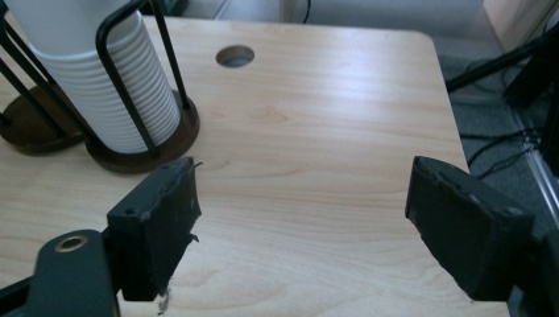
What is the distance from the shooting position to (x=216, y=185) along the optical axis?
0.814 feet

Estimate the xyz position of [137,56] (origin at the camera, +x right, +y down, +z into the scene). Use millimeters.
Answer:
(-100, -72, 203)

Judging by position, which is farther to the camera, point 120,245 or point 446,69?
point 446,69

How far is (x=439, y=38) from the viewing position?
4.958 feet

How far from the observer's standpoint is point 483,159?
1029 mm

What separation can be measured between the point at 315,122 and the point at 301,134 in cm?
2.2

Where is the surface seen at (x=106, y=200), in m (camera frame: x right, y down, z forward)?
(-0.147, 0.036, 0.242)

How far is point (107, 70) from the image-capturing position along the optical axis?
0.184m

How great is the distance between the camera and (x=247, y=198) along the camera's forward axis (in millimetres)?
240

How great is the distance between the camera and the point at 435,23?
1610mm

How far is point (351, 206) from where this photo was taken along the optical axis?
23.3 cm

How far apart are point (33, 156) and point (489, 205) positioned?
0.353m

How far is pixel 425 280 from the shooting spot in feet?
0.649

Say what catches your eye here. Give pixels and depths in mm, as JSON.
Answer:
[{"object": "holder", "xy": [140, 161], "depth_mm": 252}]

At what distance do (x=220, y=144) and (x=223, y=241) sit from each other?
0.096m

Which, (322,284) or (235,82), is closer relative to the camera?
(322,284)

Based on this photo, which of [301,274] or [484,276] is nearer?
[484,276]

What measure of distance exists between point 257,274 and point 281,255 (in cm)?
2.1
